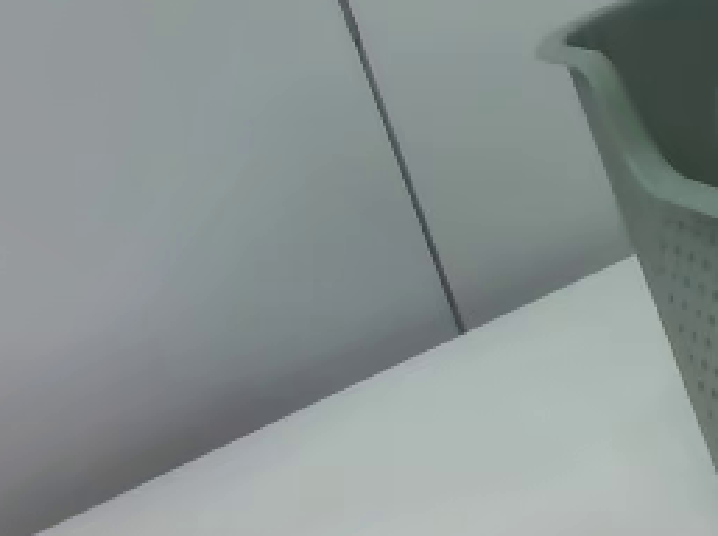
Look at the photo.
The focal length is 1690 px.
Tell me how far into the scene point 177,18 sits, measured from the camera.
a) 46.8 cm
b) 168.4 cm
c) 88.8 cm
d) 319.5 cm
c)
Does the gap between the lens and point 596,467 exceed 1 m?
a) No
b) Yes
a)
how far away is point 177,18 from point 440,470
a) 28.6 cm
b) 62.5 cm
a)
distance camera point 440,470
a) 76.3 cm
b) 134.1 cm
a)
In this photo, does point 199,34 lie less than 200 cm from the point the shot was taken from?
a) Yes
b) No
a)
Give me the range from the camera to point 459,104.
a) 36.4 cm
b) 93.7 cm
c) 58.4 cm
b)
